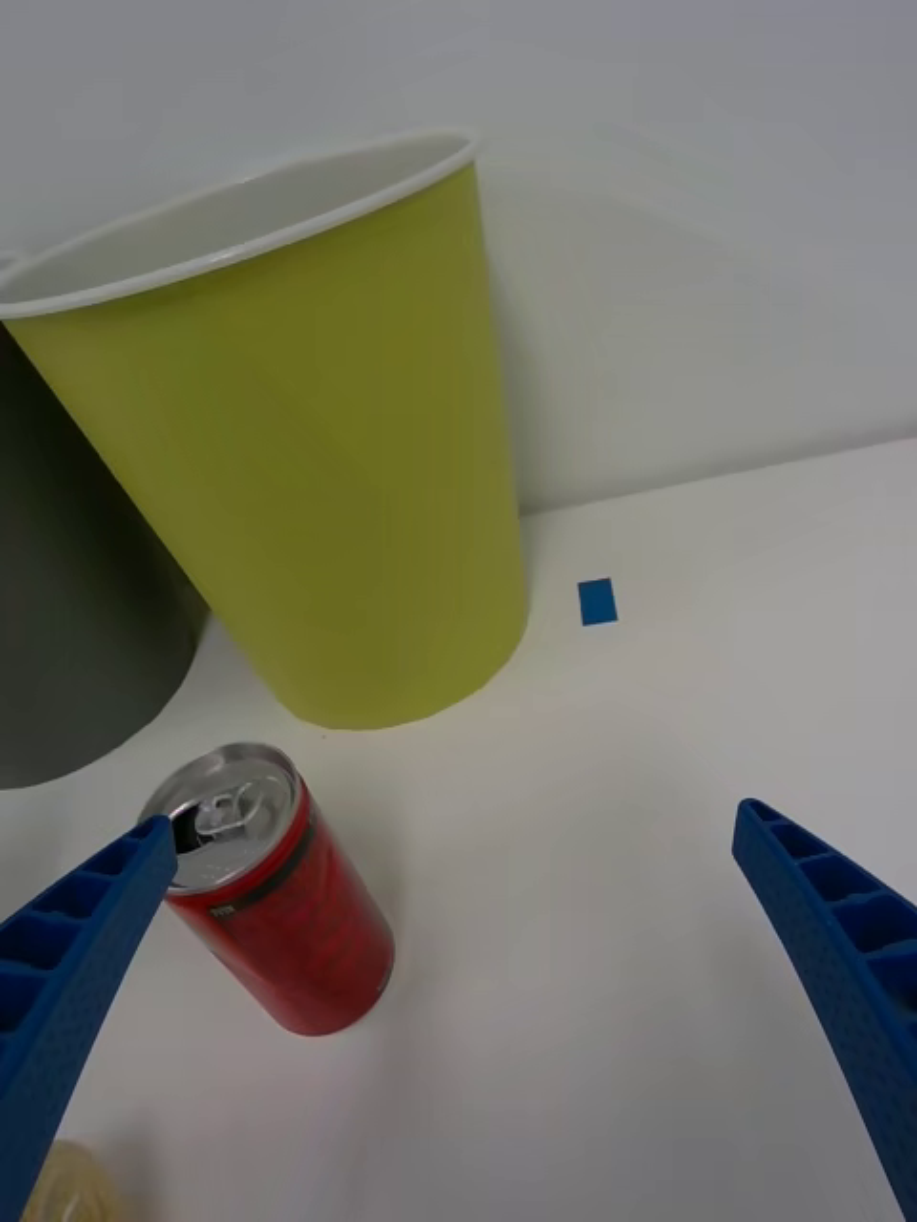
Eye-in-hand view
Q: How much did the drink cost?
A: I can't tell its price.
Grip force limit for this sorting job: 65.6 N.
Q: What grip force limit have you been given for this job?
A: 65.6 N.
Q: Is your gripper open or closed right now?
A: My gripper is open.
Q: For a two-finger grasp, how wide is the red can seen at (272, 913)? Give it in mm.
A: 49 mm
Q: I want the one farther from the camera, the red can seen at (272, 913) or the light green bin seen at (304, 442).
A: The light green bin
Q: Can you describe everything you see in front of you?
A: A white surface meets a white wall, with a yellow-green bin with a white rim and part of a dark gray bin standing near the wall. In front of them is an opened red can with a silver top, and a small blue rectangle is on the surface to the right of the yellow-green bin. Part of a pale yellowish object shows at the lower left, and my blue gripper fingers are at the sides.
